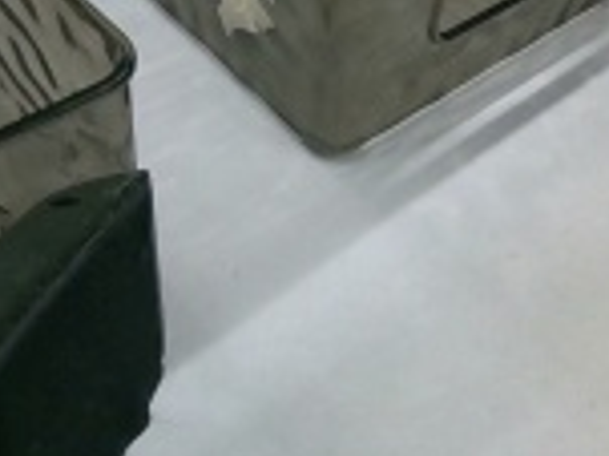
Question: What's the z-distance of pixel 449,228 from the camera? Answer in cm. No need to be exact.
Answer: Pixel 449,228 has a depth from the camera of 25 centimeters.

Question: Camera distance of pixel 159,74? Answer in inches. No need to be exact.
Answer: Pixel 159,74 appears at a camera distance of 11 inches.

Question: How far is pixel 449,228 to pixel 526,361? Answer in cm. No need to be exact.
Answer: Measured in 3D, the distance from pixel 449,228 to pixel 526,361 is 5 centimeters.

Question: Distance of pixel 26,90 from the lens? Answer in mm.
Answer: The distance from the camera to pixel 26,90 is 243 millimeters.

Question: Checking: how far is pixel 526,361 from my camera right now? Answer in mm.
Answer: Looking through the camera, pixel 526,361 is about 228 millimeters away.

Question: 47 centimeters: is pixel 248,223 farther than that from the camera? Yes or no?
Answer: no

